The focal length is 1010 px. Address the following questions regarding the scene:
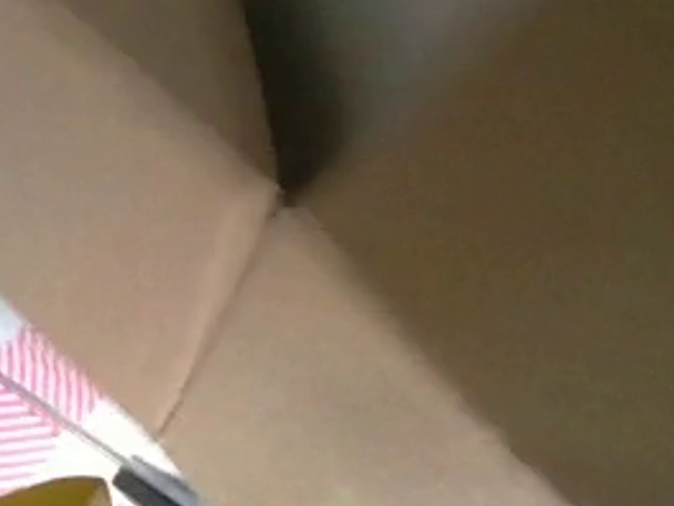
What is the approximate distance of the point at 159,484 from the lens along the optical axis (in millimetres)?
499

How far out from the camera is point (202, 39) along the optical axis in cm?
7.9

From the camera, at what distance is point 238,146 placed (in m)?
0.09

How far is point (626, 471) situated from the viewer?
0.257 ft
